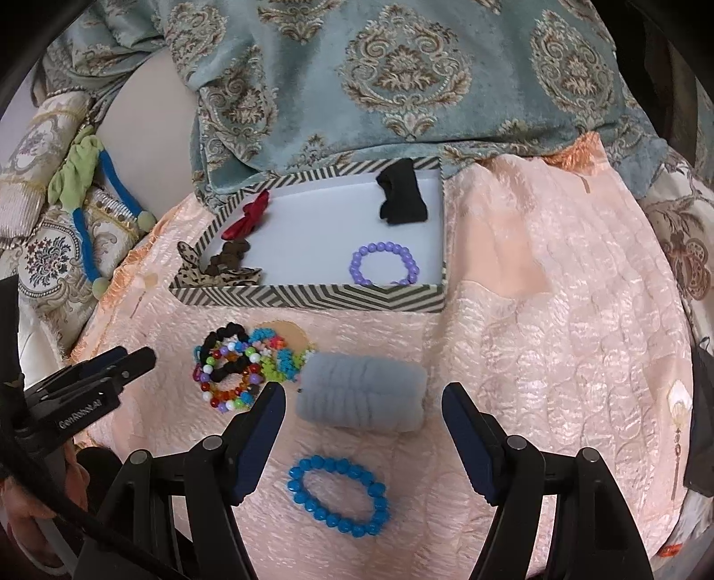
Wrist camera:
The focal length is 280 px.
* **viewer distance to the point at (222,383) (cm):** 23.3
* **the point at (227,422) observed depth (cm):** 20.5
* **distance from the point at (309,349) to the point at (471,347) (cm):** 13.0
